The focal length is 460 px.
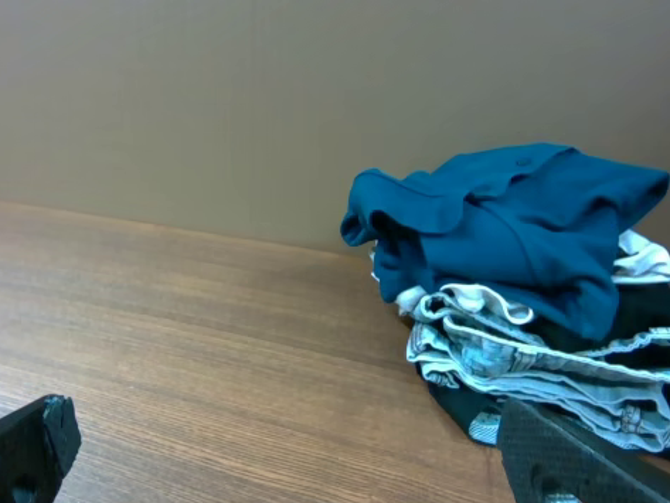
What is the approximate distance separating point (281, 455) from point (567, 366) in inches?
8.23

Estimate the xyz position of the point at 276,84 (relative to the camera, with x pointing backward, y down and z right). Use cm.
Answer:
(-55.2, -20.3, -7.1)

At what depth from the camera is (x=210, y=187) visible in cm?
63.1

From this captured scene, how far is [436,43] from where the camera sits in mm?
504

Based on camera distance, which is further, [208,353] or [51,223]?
[51,223]

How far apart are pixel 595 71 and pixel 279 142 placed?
351 millimetres

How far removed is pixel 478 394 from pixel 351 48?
0.383 m

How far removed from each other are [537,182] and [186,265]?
399mm

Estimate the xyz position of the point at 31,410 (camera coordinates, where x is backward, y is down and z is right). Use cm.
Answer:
(-7.7, 2.8, -5.4)

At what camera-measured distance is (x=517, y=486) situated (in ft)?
0.311

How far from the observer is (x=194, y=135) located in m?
0.600

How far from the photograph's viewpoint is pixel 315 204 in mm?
616

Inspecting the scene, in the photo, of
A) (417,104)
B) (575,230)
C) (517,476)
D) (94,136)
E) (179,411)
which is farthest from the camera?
(94,136)

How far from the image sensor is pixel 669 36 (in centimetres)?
47.1

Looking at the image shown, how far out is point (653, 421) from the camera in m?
0.348

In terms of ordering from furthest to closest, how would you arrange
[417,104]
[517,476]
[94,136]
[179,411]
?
[94,136] → [417,104] → [179,411] → [517,476]

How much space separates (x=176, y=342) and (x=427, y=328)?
0.751 feet

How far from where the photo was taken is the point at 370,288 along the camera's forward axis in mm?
561

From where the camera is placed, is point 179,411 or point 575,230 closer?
point 179,411

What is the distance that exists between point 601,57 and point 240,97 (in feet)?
1.292

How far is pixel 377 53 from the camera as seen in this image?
1.700 feet

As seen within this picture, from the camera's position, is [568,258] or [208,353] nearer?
[568,258]

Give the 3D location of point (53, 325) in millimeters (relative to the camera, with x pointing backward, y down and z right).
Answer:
(-423, 72, -276)
